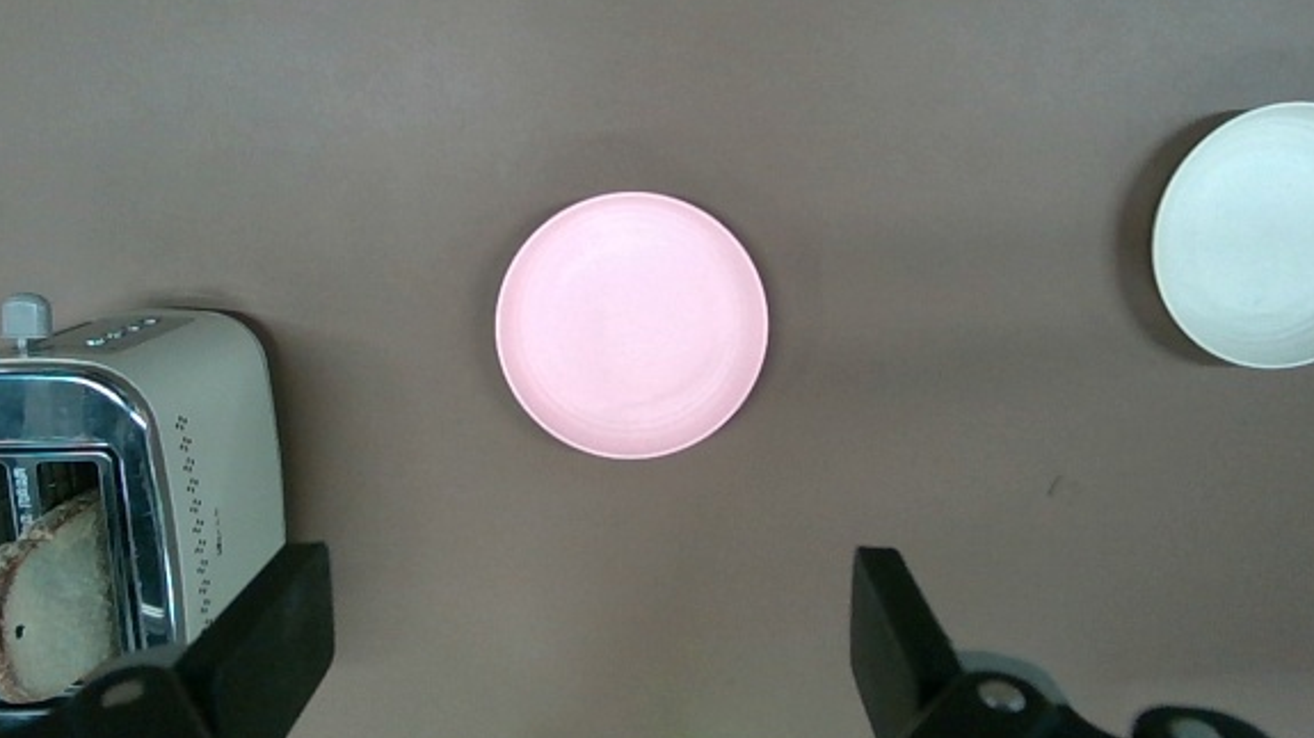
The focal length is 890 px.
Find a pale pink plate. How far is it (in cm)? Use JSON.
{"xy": [629, 327], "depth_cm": 66.5}
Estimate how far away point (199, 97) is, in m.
0.641
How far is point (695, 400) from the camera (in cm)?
66.7
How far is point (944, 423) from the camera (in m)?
0.684
